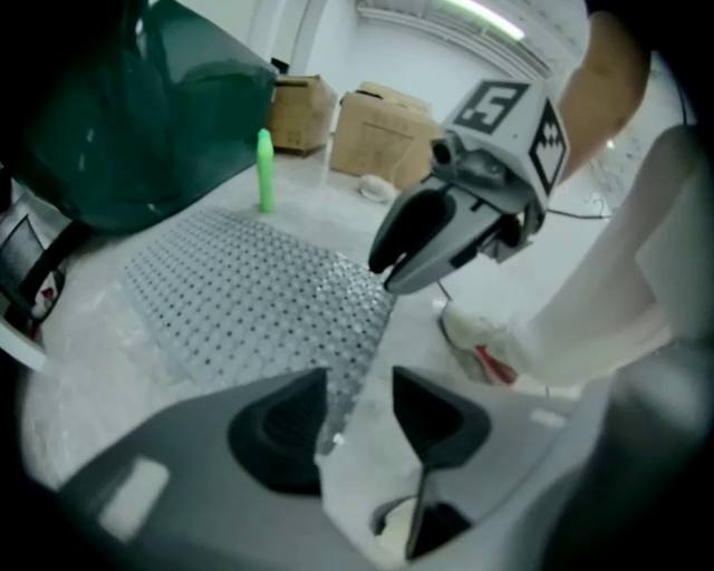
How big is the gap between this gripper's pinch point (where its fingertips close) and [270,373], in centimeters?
18.2

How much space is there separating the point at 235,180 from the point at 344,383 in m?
0.865

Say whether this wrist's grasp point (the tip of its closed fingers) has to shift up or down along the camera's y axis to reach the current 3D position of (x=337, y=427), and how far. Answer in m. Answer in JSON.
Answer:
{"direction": "down", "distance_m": 0.139}

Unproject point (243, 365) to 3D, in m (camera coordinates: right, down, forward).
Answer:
(-0.167, 0.116, 0.204)

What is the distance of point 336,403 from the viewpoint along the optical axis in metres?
0.207

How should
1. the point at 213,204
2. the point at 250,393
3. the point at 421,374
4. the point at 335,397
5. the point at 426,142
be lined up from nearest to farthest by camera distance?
the point at 250,393
the point at 421,374
the point at 335,397
the point at 213,204
the point at 426,142

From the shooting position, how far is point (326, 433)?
18.0 centimetres

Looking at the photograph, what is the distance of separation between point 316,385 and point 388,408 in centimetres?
20.9

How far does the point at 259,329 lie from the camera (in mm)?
244

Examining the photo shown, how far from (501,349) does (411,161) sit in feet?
3.139

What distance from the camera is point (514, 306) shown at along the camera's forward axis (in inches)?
19.69

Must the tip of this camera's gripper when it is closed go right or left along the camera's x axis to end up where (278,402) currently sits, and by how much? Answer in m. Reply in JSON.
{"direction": "left", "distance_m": 0.037}

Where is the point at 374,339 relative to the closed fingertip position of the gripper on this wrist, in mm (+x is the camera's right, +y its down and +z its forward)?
(20, 43, 179)

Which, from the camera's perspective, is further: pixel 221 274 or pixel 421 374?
pixel 221 274

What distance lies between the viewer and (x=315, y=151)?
1.080 m

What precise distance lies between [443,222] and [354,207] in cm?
55.6

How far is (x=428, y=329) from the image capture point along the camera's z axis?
337mm

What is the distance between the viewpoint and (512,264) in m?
0.736

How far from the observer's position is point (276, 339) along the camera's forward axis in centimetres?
24.2

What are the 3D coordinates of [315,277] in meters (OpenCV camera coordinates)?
(-0.089, -0.017, 0.341)

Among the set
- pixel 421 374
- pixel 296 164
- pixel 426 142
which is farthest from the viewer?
pixel 296 164

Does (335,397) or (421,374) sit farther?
(335,397)

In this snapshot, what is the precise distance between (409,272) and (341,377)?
19.7 cm

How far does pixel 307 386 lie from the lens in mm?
71

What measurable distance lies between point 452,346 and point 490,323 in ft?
0.303

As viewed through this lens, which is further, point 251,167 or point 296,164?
point 296,164

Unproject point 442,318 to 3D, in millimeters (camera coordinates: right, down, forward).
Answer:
(189, 74, 352)
